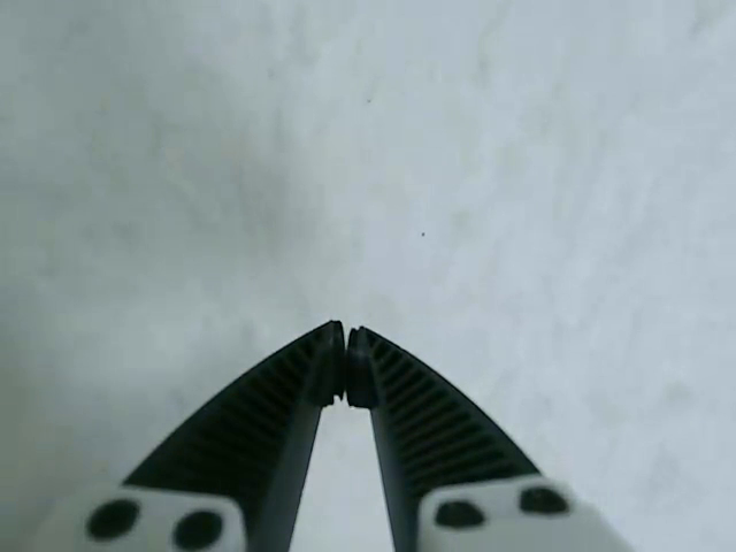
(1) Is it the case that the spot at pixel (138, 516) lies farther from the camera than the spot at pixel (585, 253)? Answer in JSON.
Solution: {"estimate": false}
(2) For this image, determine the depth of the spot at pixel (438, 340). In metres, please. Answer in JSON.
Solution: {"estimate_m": 0.172}
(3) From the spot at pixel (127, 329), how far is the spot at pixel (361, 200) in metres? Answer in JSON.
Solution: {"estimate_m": 0.087}
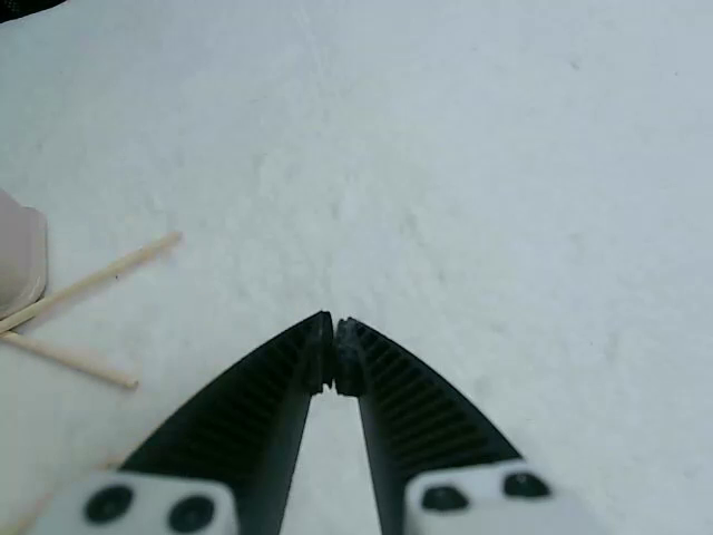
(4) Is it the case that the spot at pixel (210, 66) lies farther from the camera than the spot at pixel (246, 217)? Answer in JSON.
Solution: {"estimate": true}
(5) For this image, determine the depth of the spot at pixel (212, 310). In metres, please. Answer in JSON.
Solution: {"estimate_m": 0.256}
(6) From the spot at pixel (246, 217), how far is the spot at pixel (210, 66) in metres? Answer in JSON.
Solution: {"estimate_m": 0.129}
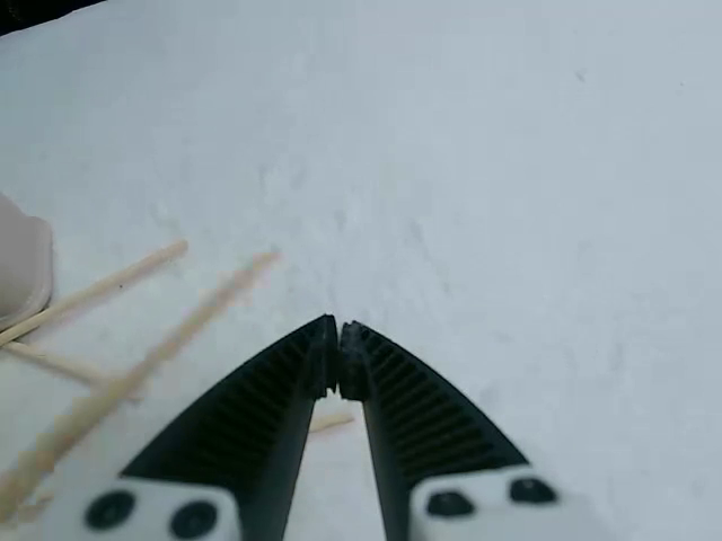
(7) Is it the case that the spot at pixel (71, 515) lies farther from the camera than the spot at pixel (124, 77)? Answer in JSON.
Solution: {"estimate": false}
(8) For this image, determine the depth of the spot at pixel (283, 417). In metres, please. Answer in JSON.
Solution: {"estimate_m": 0.100}
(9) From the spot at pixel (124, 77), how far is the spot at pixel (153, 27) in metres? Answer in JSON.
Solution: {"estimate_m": 0.052}
